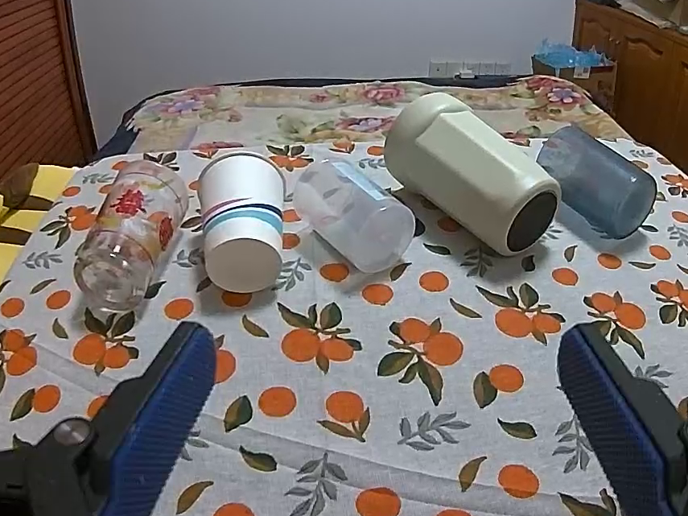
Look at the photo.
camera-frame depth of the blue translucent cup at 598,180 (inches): 15.4
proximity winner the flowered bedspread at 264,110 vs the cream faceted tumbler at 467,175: cream faceted tumbler
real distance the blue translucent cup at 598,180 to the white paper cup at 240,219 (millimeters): 285
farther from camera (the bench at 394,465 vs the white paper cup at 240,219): white paper cup
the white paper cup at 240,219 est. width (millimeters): 57
